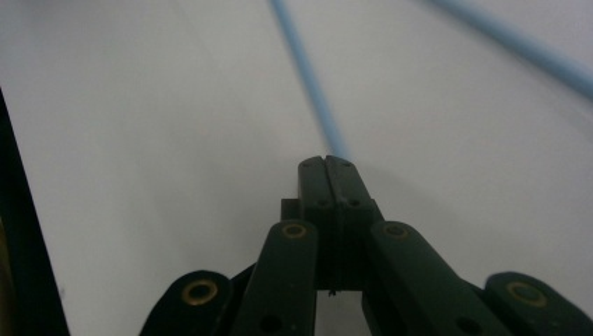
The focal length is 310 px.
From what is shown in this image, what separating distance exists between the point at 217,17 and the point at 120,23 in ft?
0.186

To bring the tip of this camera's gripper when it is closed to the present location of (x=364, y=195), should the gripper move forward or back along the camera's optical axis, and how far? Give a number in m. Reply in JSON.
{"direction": "back", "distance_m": 0.036}

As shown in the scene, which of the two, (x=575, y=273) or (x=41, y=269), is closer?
(x=575, y=273)

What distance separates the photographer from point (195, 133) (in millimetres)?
133

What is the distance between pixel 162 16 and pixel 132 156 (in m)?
0.073

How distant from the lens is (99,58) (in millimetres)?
157

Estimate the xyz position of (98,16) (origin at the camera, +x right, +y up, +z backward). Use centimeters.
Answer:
(-10.8, 8.2, -16.5)

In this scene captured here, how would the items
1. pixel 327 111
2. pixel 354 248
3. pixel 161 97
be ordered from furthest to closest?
pixel 161 97 → pixel 327 111 → pixel 354 248

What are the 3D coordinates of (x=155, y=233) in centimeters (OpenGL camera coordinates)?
(-5.9, -2.8, -12.7)

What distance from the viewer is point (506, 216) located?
0.097 m

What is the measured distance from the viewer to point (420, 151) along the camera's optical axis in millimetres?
109

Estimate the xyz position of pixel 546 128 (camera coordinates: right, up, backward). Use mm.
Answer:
(84, 13, -101)

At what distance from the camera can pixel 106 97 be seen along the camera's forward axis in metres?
0.150

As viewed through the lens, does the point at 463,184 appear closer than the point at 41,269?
Yes

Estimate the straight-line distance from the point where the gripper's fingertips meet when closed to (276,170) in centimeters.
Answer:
1.9

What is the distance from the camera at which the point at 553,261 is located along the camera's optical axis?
9.2 centimetres

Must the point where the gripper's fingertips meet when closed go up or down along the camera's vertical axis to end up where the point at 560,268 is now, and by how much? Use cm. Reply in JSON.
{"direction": "down", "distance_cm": 2.4}

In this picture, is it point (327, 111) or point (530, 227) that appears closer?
point (530, 227)

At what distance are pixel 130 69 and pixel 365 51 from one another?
0.114 m

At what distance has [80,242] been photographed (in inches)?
5.31

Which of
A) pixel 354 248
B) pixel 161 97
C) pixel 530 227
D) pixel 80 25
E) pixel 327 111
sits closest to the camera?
pixel 354 248

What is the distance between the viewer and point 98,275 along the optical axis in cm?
12.9

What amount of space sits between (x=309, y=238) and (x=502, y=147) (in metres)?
0.081

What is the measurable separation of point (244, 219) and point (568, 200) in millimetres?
109

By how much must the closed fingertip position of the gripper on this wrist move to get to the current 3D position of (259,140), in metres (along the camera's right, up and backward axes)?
(-0.024, 0.017, -0.012)

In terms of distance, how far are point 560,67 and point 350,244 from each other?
99 mm

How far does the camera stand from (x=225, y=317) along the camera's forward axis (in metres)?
0.050
